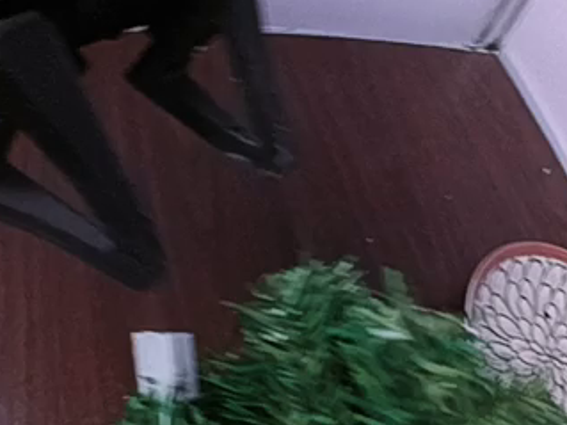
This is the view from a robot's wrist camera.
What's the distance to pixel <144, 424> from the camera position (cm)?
I'd say 18.3 cm.
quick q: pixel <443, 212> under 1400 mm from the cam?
Yes
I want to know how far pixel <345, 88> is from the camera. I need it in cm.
Roughly 63.2 cm.
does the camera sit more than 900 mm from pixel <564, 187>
No
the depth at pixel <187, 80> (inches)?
It's roughly 9.2 in from the lens.
